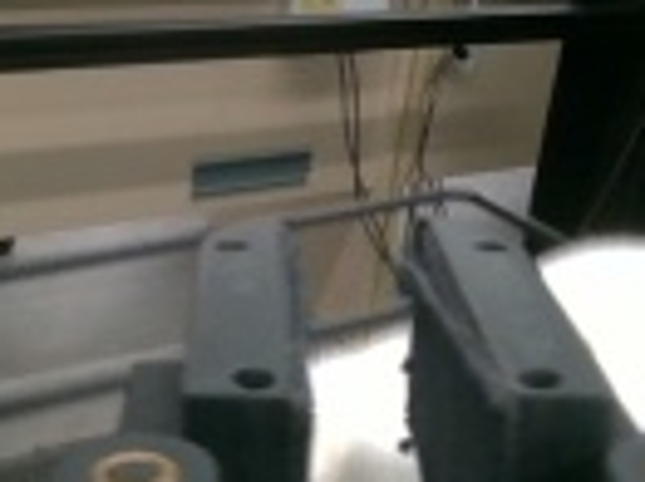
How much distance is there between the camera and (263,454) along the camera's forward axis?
80mm

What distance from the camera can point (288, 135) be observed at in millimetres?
1680

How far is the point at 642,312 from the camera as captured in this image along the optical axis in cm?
15.1

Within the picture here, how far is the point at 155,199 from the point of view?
1.605 metres

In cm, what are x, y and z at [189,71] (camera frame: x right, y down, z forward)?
(-19.5, -24.5, 154.0)

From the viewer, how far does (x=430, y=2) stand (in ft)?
5.564

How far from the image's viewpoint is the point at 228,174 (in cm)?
165.6

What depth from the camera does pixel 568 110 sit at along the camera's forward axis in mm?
1628

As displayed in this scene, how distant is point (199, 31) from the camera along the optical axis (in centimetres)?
112.8

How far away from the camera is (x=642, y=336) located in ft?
0.486

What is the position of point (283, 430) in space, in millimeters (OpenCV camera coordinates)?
(-3, 14, 80)
